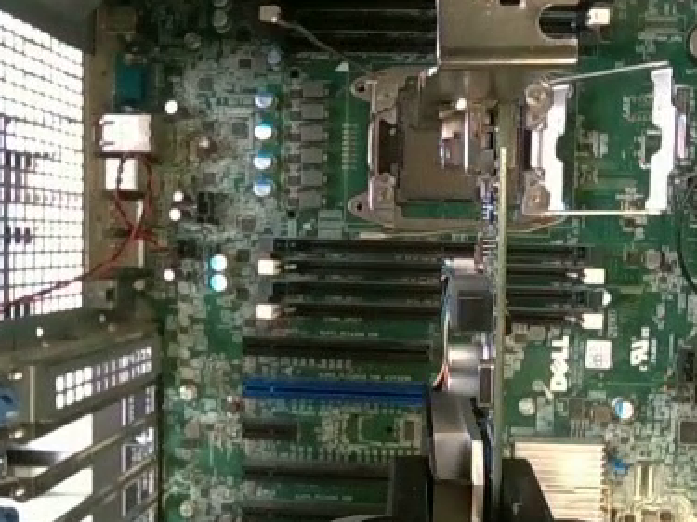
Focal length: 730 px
Q1. is the spot at (155, 292) behind the green motherboard at (649, 205) depth-wise
Yes or no?
A1. Yes.

Q2. please estimate depth for the spot at (71, 34)
Use mm.
A2. 316

Q3. what depth is the spot at (378, 480) at
Use mm.
A3. 346

Q4. Measure how far the spot at (627, 95) and the green motherboard at (649, 205) are from each other. Use mm.
A4. 69

Q5. camera to the spot at (203, 192) distance pls
Use mm.
A5. 352

Q6. Estimate how far the spot at (90, 368) lies from the spot at (378, 480) in the physical scene. Use mm.
A6. 141

Q7. Estimate how far from the lens the spot at (90, 368) is. Use mm.
A7. 294

Q8. In this picture, how far from the camera is the spot at (627, 95), in mm?
A8. 328

